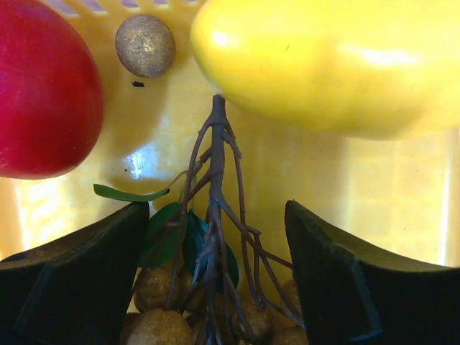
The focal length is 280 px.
Q1. Judging by the photo, is the red fruit seen at (x=52, y=107) left of the gripper fingertips or right of them?
A) left
B) right
A1. A

Q2. If the goal is to move the gripper toward the small tan fruit seen at (x=144, y=39), is the correct sideways direction left or right?
A) left
B) right
A2. A

Q3. For moving the red fruit seen at (x=52, y=107) to the small tan fruit seen at (x=144, y=39), state the direction in the image: up or down.
A) down
B) up
A3. B

Q4. i'm wondering: would 2.2 centimeters forward take the fingertips past the small tan fruit seen at (x=144, y=39)?
A) Yes
B) No
A4. B

